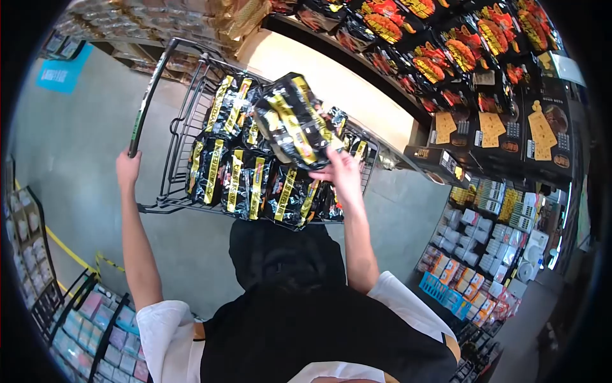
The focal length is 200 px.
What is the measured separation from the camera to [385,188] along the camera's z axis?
1621 millimetres

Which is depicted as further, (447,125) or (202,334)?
(447,125)

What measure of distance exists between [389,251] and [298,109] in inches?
73.10

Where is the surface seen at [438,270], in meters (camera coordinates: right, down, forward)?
(1.526, 0.899, 1.704)

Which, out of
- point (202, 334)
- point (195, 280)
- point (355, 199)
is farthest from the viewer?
point (195, 280)

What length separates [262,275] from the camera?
16.48 inches

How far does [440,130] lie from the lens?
62.9cm

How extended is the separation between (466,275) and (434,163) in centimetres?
169.1

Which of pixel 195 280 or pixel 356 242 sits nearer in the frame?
pixel 356 242

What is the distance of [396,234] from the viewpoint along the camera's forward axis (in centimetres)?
175.8

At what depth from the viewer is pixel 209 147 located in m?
0.509

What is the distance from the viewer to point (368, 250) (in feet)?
1.285

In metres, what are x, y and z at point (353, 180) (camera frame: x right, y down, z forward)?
(0.097, -0.020, 0.380)

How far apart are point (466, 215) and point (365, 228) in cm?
213.8

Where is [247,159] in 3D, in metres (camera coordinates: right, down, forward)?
(-0.159, -0.089, 0.534)

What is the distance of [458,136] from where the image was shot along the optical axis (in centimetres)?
54.4

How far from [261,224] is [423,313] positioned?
502 mm

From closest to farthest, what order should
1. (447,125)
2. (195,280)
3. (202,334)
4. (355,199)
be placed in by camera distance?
(202,334) → (355,199) → (447,125) → (195,280)

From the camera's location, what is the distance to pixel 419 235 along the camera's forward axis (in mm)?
1939

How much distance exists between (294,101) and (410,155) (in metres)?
0.640

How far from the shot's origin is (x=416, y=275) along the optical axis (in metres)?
2.016

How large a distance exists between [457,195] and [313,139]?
2363 millimetres
